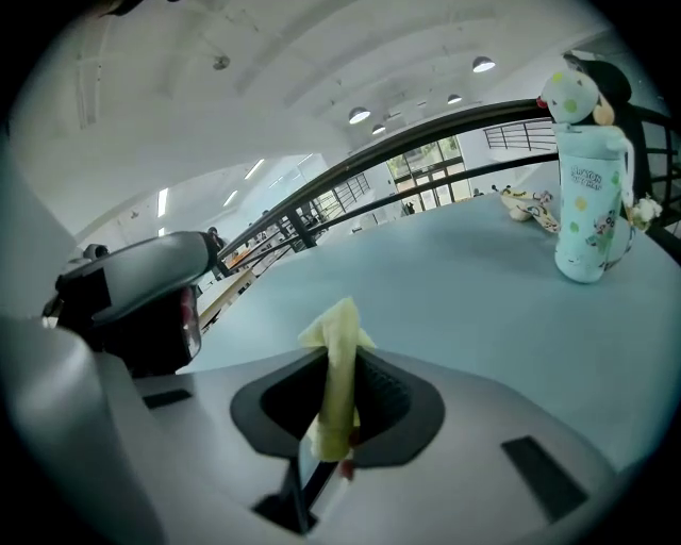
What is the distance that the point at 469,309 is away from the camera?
0.506ft

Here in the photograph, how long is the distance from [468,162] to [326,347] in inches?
274.37

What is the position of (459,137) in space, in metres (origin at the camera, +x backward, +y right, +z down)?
(-3.777, 4.038, -4.357)

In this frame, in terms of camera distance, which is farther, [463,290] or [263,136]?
[263,136]

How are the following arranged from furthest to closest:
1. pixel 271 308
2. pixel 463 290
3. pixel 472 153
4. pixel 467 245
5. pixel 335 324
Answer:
1. pixel 472 153
2. pixel 271 308
3. pixel 467 245
4. pixel 463 290
5. pixel 335 324

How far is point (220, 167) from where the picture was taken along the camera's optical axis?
187.0cm

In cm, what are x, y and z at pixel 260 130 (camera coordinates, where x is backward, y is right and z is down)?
(-242.5, -161.6, -272.3)

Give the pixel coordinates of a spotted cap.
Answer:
(570,97)

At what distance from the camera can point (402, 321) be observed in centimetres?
19.1

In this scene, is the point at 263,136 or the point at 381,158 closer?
the point at 381,158

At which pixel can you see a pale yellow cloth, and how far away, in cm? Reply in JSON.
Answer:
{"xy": [341, 352], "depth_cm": 8.7}

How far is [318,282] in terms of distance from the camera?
392mm

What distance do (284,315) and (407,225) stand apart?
0.401m

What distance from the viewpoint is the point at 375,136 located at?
5.223m

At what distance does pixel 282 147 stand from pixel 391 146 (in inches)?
141.39

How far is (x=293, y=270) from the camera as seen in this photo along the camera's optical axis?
1.849ft

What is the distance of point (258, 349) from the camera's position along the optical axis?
0.273 m

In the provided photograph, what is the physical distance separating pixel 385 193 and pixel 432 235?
23.606ft

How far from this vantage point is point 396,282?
26.0 centimetres
